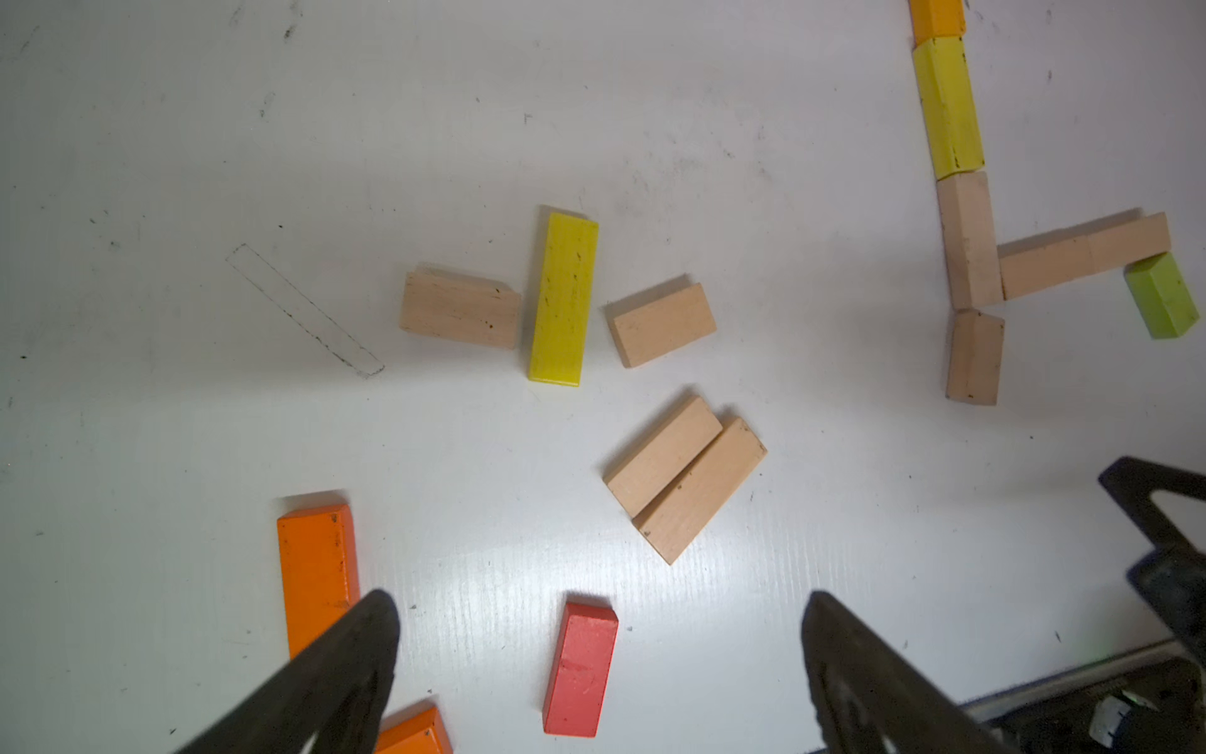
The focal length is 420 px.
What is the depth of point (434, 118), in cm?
23.3
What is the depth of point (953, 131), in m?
0.293
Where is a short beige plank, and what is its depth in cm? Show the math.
Pixel: (668, 323)
Edge pixels: (617, 345), (709, 307)
Size in the image = √((709 − 617)² + (345 − 307)²) = 100 px
Physical size ≈ 6.0 cm
Distance from the camera = focal length × physical size / size in the image = 420 × 6.0 / 100 = 25.2 cm
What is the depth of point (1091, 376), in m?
0.332
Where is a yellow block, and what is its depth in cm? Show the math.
Pixel: (563, 307)
Edge pixels: (553, 382), (575, 217)
Size in the image = √((575 − 553)² + (382 − 217)²) = 166 px
Physical size ≈ 8.7 cm
Distance from the camera = focal length × physical size / size in the image = 420 × 8.7 / 166 = 22.0 cm
